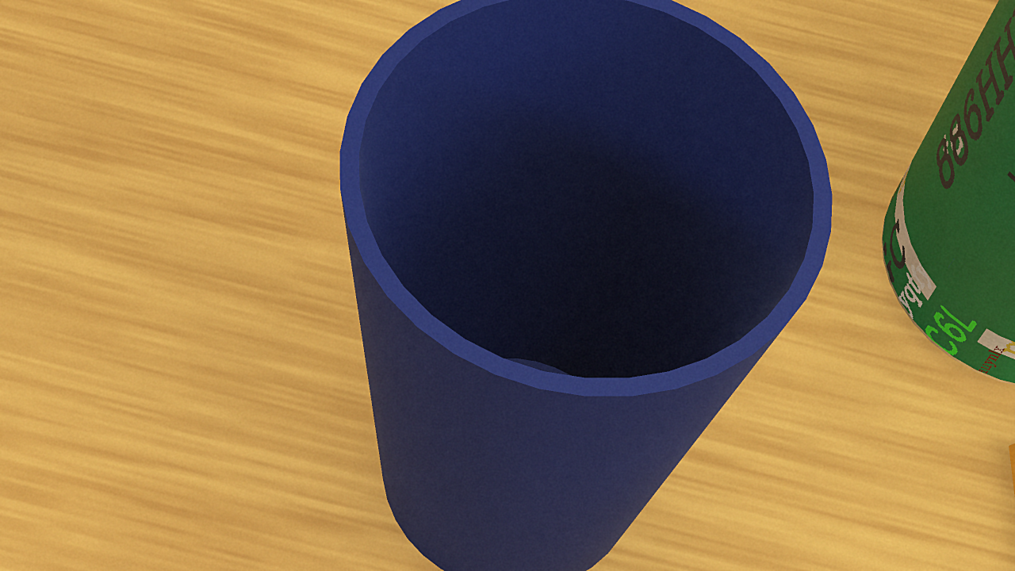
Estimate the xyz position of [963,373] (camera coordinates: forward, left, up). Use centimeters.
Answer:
(39.8, -10.3, -2.0)

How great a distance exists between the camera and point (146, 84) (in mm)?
414

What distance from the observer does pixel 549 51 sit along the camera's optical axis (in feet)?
1.003

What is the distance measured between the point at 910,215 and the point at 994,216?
0.111 ft

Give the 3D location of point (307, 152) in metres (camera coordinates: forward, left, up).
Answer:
(0.409, 0.046, 0.031)

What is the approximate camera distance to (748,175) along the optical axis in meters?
0.303

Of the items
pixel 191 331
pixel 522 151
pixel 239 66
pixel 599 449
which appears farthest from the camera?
pixel 239 66

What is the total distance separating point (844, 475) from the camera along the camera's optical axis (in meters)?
0.382

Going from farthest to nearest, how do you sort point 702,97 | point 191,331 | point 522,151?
point 191,331 → point 522,151 → point 702,97

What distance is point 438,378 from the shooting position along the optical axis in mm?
272

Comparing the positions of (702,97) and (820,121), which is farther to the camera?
(820,121)

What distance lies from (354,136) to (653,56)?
58mm

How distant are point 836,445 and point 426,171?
12.4 centimetres

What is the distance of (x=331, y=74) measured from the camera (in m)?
0.421

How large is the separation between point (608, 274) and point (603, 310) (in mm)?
11

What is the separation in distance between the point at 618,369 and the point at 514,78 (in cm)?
8.3

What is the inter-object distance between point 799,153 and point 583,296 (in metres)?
0.085

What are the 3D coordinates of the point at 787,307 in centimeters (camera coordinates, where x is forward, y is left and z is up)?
(26.9, -4.3, -0.3)

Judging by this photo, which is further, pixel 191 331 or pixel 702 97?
pixel 191 331

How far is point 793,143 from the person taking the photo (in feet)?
0.943

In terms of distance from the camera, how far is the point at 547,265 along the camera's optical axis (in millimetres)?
356

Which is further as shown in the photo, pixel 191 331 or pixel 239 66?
pixel 239 66

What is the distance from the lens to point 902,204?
394 millimetres
